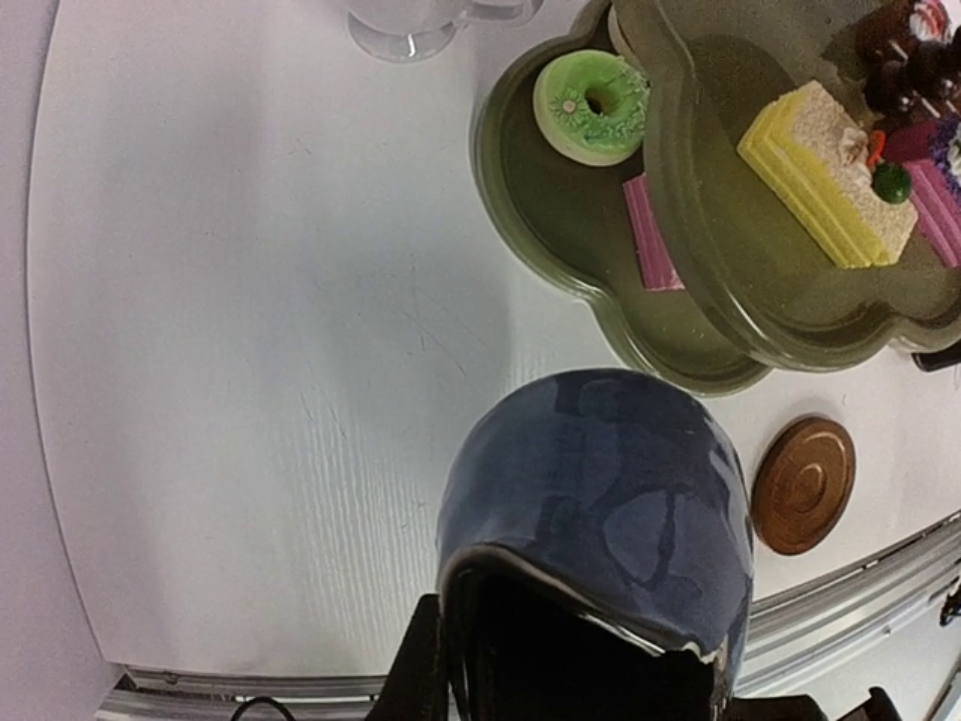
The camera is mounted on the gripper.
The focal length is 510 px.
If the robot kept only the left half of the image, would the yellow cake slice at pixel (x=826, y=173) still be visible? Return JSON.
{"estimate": "no"}
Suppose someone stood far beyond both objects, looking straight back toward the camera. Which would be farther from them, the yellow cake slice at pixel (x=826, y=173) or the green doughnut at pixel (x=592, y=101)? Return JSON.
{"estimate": "the yellow cake slice"}
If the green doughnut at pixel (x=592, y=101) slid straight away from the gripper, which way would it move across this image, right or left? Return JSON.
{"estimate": "right"}
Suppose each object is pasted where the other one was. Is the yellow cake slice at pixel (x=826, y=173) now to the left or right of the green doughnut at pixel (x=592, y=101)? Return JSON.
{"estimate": "left"}
